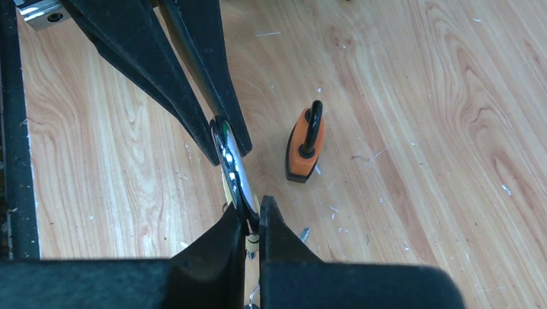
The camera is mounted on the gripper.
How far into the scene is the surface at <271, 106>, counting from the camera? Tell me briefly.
Looks like 27.3cm.
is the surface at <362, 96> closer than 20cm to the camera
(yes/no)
no
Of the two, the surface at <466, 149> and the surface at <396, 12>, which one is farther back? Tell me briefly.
The surface at <396, 12>, it's more distant.
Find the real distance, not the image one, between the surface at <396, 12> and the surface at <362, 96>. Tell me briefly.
They're about 9.9cm apart.
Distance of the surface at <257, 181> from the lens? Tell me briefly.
Close to 25.1cm.
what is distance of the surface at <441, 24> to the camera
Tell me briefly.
Around 31.0cm.
